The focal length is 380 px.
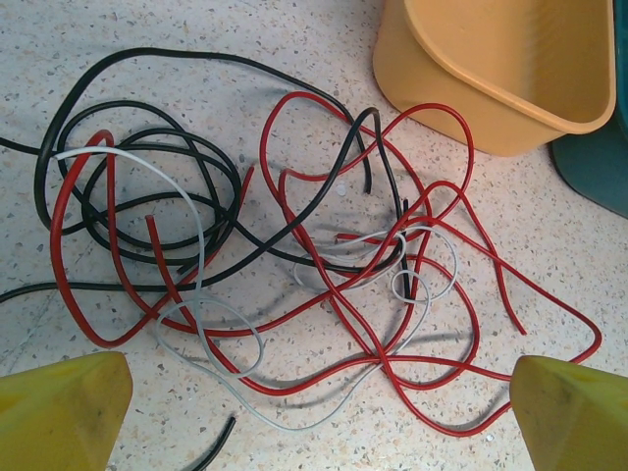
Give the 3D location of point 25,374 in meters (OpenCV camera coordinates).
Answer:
(-0.059, 0.029, 0.078)

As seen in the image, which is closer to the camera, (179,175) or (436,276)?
(179,175)

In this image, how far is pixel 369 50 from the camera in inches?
11.06

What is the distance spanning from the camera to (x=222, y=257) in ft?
0.68

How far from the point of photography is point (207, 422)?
182 mm

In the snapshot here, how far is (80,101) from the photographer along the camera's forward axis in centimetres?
20.4

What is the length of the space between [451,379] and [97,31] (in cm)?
28.9

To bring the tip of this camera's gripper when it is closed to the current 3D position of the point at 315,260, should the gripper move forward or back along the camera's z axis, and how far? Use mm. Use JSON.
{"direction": "forward", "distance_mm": 98}

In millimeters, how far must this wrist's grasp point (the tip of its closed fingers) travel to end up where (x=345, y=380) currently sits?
125

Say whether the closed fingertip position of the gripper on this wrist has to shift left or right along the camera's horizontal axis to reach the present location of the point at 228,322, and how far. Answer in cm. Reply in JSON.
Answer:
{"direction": "left", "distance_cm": 4.6}

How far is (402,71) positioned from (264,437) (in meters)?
0.22

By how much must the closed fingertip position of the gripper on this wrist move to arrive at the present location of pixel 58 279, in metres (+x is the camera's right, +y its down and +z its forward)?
(-0.091, -0.019, 0.039)

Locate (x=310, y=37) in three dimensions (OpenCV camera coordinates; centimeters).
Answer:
(-0.2, -13.8, 26.7)

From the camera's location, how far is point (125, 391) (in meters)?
0.09

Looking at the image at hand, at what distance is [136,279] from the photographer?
0.19m

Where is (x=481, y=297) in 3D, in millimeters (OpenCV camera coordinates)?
(111, 42, 252)

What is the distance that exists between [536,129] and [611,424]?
0.22 metres

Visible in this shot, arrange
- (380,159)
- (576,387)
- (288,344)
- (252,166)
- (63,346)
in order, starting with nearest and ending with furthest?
(576,387) → (63,346) → (288,344) → (252,166) → (380,159)

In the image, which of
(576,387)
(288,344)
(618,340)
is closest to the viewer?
(576,387)

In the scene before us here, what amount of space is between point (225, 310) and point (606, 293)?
0.29 meters

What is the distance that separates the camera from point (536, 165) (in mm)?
304

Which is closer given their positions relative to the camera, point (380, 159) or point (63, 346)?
point (63, 346)

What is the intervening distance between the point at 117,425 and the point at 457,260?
0.22 m

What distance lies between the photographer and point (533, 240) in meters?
0.28

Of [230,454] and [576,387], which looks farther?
[230,454]

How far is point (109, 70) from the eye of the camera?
0.21 m

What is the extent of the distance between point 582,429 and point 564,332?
0.781 feet
